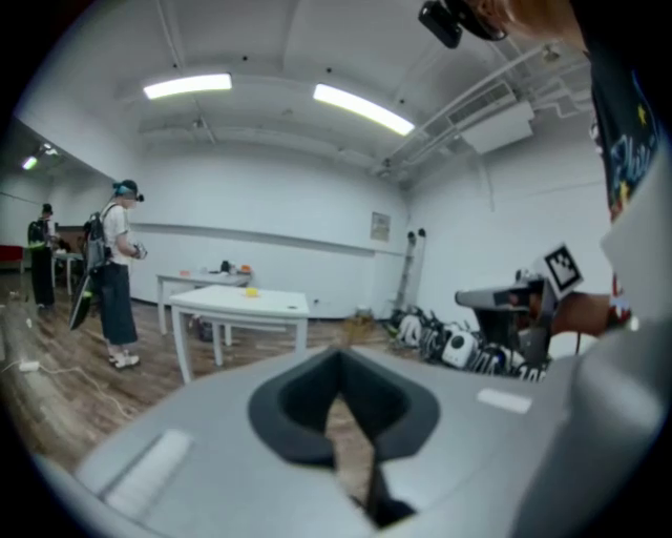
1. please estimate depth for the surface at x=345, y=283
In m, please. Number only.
2.971
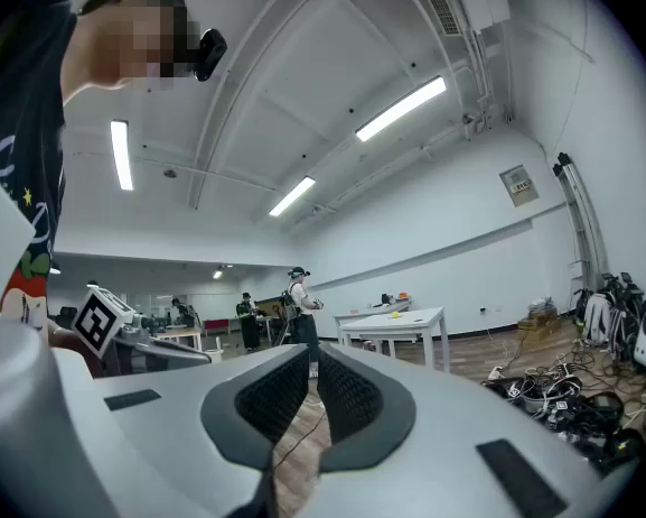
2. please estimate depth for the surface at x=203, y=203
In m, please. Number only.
3.145
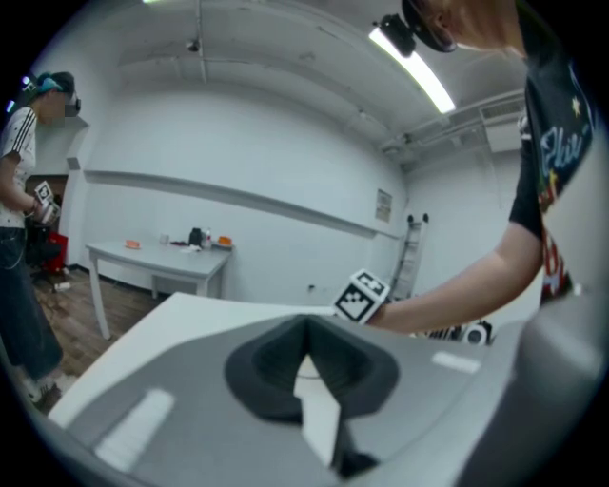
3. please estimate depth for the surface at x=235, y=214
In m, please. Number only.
1.611
